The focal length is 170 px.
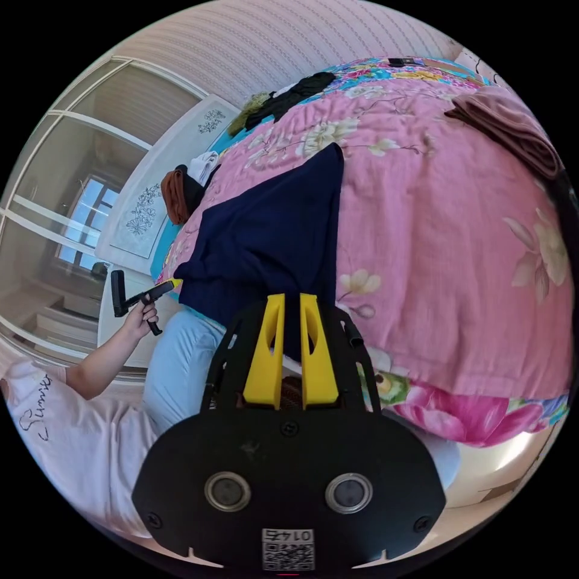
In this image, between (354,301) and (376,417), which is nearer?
(376,417)

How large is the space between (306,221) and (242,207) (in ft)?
0.582

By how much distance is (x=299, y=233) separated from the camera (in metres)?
0.191

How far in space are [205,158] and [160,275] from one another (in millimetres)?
611

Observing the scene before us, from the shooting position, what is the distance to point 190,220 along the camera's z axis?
22.45 inches

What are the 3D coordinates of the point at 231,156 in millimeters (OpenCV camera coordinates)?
(-244, -589, 546)

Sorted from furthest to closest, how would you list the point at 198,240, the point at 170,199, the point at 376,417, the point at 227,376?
1. the point at 170,199
2. the point at 198,240
3. the point at 227,376
4. the point at 376,417

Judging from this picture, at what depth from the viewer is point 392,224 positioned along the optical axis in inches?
5.53

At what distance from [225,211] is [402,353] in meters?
0.403

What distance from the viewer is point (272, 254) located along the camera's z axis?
201 mm

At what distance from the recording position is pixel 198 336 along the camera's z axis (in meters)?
0.436

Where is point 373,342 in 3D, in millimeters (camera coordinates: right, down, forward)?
(78, 43, 140)

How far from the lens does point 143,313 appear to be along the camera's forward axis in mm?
327

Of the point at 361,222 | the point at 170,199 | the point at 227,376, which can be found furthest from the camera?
the point at 170,199

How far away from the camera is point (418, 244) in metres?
0.125

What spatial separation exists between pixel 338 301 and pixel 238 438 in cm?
14.5

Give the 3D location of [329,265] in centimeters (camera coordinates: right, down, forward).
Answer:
(4.1, -3.2, 16.9)

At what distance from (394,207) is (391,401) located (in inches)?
7.46

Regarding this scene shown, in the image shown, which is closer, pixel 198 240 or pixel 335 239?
pixel 335 239

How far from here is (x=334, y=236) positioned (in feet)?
0.571

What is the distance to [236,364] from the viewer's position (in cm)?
7.0

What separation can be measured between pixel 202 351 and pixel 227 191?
1.559 ft

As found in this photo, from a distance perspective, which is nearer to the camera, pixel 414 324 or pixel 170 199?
pixel 414 324
